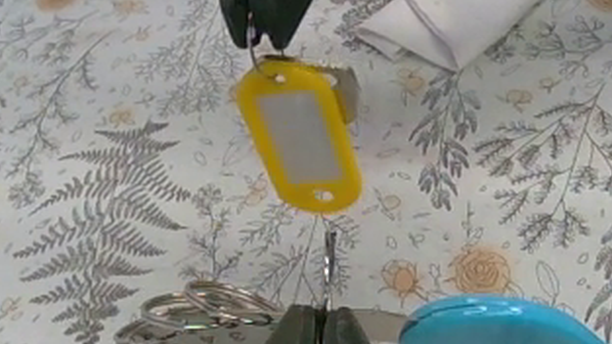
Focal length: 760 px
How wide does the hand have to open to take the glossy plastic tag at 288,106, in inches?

About 0.8 inches

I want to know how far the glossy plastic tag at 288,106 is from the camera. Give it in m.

About 0.159 metres

